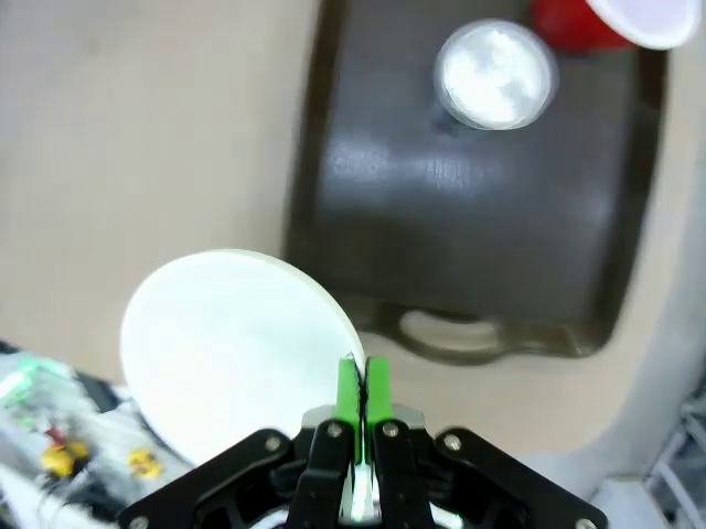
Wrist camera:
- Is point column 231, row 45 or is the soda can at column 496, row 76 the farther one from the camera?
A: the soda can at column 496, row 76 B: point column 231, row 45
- B
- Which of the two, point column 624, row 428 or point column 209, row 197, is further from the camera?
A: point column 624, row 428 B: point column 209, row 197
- A
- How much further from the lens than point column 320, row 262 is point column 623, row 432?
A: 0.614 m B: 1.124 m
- B
